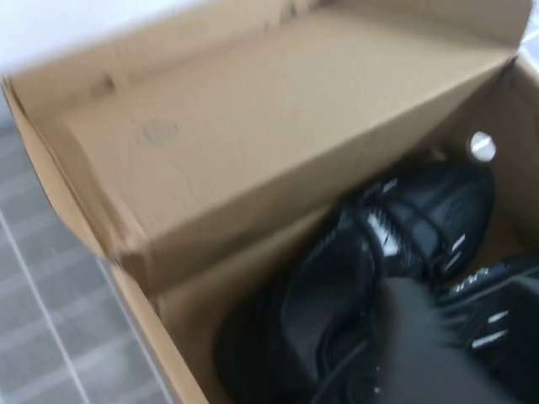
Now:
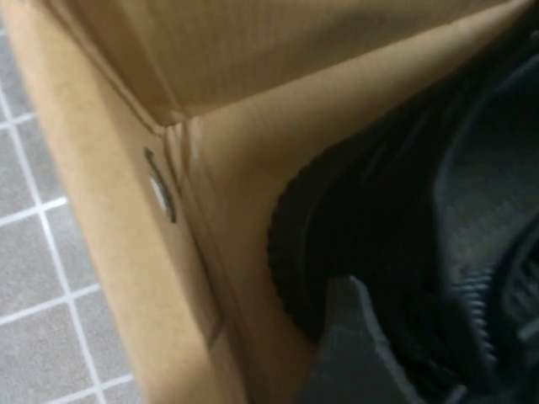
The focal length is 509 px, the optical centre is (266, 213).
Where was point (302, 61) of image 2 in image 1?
[214, 258]
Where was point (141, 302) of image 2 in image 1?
[174, 369]
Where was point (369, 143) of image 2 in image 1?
[256, 294]
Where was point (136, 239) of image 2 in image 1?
[168, 347]
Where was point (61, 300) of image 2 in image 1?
out of view
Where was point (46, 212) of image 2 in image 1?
[78, 373]
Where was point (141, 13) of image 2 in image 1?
[146, 259]
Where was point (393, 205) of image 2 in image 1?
[267, 321]
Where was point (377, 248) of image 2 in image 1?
[264, 341]
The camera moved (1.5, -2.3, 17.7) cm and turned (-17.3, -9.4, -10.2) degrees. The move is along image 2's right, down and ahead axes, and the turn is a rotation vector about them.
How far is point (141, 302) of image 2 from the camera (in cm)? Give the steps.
Same point in image 1: (174, 369)
Lens distortion: small
With the camera's turn undone = (174, 369) rotated by (17.3, 9.4, 10.2) degrees = (249, 200)
Parallax in x = 249 − 141 = 108 px
Pixels from centre = 249 − 266 = -17 px
Depth = (focal length × move right − pixels from centre × move ahead) ÷ parallax = (509 × 1.5 − (-17) × 17.7) ÷ 108 = (763.5 − (-300.9)) ÷ 108 = 1064.4 ÷ 108 = 9.9 cm
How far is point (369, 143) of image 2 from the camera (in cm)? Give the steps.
Same point in image 1: (256, 294)
Lens distortion: small
With the camera's turn undone = (256, 294) rotated by (17.3, 9.4, 10.2) degrees = (340, 144)
Parallax in x = 340 − 369 = -29 px
Pixels from centre = 340 − 266 = 74 px
Depth = (focal length × move right − pixels from centre × move ahead) ÷ parallax = (509 × 1.5 − 74 × 17.7) ÷ (-29) = (763.5 − 1309.8) ÷ (-29) = -546.3 ÷ (-29) = 18.8 cm
